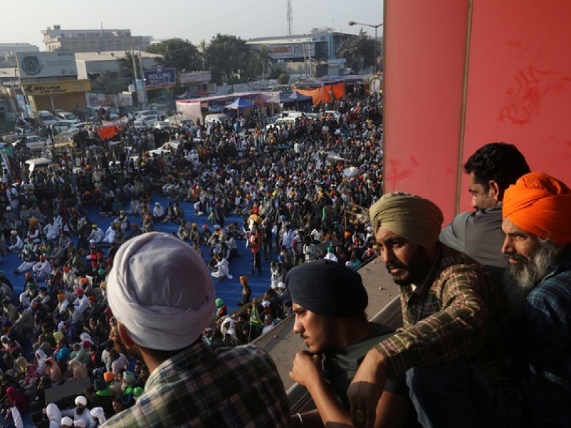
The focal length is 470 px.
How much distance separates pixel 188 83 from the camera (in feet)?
139

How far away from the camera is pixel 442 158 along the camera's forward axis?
4.20m

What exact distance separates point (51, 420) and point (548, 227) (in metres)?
6.23

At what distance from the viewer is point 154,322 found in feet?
3.50

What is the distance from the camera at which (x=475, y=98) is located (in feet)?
12.3

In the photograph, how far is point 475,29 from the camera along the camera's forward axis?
3586mm

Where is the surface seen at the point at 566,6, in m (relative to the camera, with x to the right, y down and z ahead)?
(1.75, -1.30, 2.97)

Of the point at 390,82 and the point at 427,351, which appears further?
the point at 390,82

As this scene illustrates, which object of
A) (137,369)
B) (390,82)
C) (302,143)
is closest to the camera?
(390,82)

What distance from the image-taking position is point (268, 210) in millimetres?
12861

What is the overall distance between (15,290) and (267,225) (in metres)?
5.94

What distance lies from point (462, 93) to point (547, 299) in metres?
2.86

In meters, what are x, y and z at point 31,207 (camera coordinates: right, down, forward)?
(-7.51, -0.18, 13.77)

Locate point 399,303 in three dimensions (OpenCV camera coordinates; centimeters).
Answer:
(76, 59, 314)

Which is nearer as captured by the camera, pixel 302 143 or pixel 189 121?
pixel 302 143

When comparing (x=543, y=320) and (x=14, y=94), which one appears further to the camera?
(x=14, y=94)

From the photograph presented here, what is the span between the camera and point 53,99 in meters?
36.6

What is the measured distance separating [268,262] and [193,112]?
64.1 ft

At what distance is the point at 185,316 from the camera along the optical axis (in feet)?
3.56

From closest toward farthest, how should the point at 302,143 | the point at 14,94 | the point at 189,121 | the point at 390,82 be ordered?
the point at 390,82
the point at 302,143
the point at 189,121
the point at 14,94

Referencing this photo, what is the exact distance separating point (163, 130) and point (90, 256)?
14.3m

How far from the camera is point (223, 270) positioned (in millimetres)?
10391

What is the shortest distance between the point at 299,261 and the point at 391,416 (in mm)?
8907
